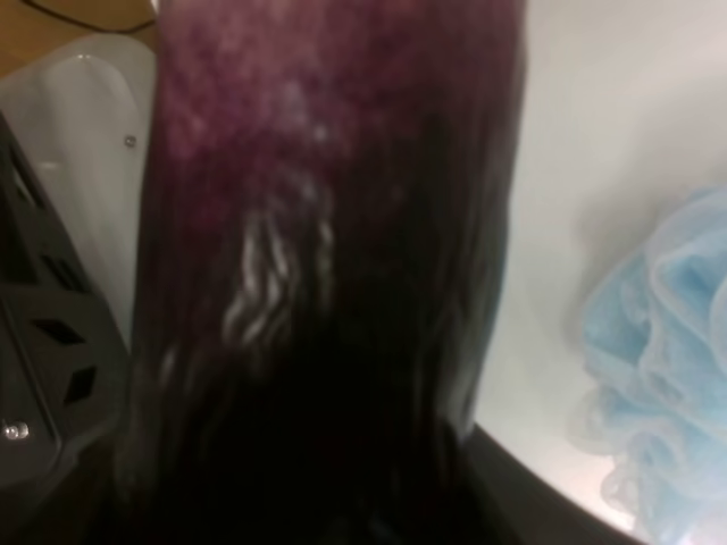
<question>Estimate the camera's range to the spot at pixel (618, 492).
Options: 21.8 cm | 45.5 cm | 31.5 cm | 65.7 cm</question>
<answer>31.5 cm</answer>
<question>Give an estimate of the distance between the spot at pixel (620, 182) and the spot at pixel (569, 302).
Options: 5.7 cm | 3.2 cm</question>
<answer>5.7 cm</answer>
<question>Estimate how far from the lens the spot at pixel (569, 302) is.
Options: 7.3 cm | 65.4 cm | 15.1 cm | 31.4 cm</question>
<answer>31.4 cm</answer>
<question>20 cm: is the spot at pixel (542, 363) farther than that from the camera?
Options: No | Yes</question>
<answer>Yes</answer>
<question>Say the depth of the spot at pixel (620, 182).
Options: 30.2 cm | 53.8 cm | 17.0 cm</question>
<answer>30.2 cm</answer>
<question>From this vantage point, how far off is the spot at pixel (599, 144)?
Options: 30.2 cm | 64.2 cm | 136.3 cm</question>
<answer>30.2 cm</answer>
